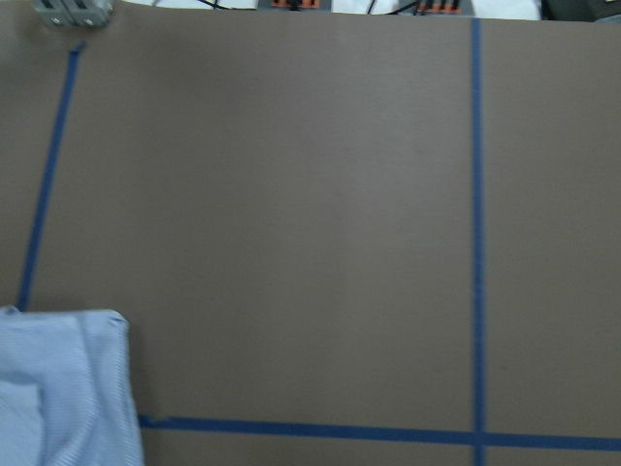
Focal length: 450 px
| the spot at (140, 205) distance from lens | 41 cm |
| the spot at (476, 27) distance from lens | 45 cm |
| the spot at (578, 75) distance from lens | 44 cm |
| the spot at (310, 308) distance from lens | 39 cm |
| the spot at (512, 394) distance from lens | 37 cm |
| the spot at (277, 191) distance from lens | 41 cm |
